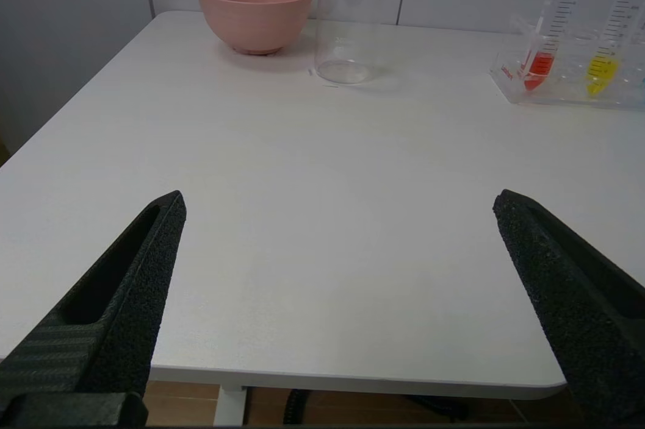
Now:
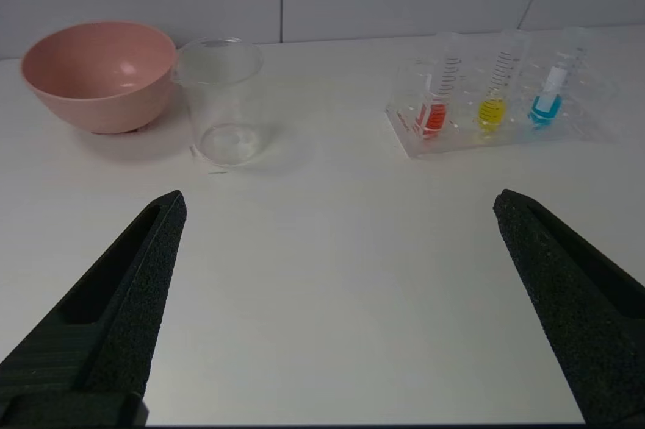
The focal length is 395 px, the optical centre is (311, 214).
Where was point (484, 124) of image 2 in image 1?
[593, 79]
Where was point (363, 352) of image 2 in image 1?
[451, 213]
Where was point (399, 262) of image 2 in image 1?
[494, 162]
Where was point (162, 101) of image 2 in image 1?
[295, 27]
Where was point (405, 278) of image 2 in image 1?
[499, 173]
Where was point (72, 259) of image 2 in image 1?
[203, 118]
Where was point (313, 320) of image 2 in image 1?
[404, 185]
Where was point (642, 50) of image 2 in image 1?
out of view
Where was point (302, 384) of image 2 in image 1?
[389, 223]
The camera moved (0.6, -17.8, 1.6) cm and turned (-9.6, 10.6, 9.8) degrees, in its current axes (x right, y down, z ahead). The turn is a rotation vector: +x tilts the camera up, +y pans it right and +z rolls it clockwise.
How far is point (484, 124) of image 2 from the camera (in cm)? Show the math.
Same point in image 1: (593, 79)
Lens distortion: small
Without the rotation = (593, 79) rotated by (9.6, -10.6, -9.8) degrees = (481, -22)
Parallax in y = -22 - 124 = -146 px
Pixels from centre = -22 - 214 = -236 px
Depth = (focal length · move down - pixels from centre · move ahead) / parallax = (395 · (-17.8) - (-236) · 1.6) / (-146) = (-7031 - (-377.6)) / (-146) = -6653.4 / (-146) = 45.6 cm
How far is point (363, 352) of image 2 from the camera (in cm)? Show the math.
Same point in image 1: (451, 213)
Lens distortion: small
Without the rotation = (451, 213) rotated by (9.6, -10.6, -9.8) degrees = (367, 131)
Parallax in y = 131 - 352 = -221 px
Pixels from centre = 131 - 214 = -83 px
Depth = (focal length · move down - pixels from centre · move ahead) / parallax = (395 · (-17.8) - (-83) · 1.6) / (-221) = (-7031 - (-132.8)) / (-221) = -6898.2 / (-221) = 31.2 cm
